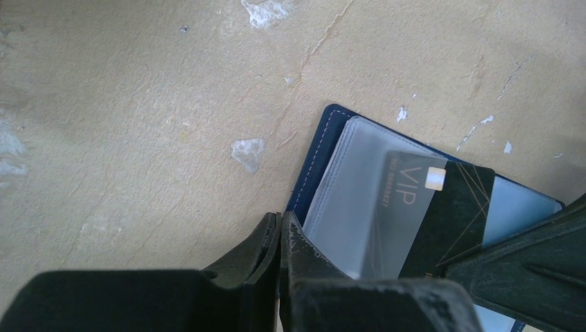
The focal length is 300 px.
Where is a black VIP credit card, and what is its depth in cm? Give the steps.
Position in the image: (432, 203)
Edge pixels: (375, 213), (483, 233)
Apparent size = √((483 - 375)² + (233 - 213)²) = 110 px
Actual size ≈ 5.3 cm
Depth = focal length · actual size / apparent size = 300 · 5.3 / 110 = 14.5 cm
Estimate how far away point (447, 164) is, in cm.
14.9
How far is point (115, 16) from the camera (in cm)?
13.4
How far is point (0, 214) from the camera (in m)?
0.132
